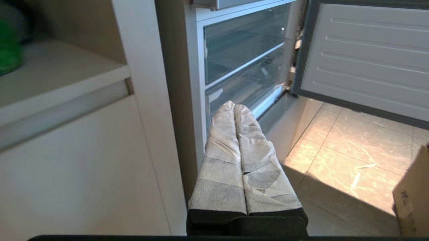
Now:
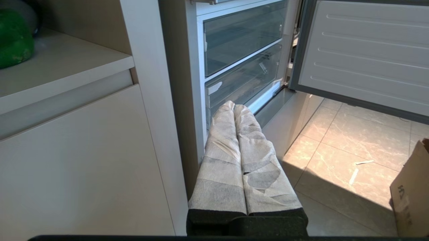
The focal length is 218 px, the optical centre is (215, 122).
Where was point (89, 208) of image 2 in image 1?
[81, 226]
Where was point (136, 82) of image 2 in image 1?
[132, 92]
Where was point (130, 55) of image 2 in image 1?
[126, 64]
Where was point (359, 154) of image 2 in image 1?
[361, 158]
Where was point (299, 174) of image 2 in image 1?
[300, 178]
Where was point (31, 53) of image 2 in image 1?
[19, 62]
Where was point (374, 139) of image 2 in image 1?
[375, 143]
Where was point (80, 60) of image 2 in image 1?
[72, 70]
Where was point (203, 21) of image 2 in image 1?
[204, 27]
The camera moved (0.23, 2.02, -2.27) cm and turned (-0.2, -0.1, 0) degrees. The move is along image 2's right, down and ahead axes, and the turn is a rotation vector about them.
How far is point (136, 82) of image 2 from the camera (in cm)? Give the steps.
Match in image 1: (132, 92)
Lens distortion: small
Corrected for the turn = (132, 92) rotated by (0.2, 0.1, 0) degrees = (132, 91)
Shift in y = 91 - 82 = 9 px, too small to triangulate
Depth by eye ≈ 37.3 cm
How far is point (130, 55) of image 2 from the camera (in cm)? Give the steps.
Match in image 1: (126, 64)
Lens distortion: small
Corrected for the turn = (126, 64) rotated by (0.2, 0.1, 0) degrees = (126, 63)
Shift in y = 63 - 55 = 8 px, too small to triangulate
Depth by eye ≈ 35.9 cm
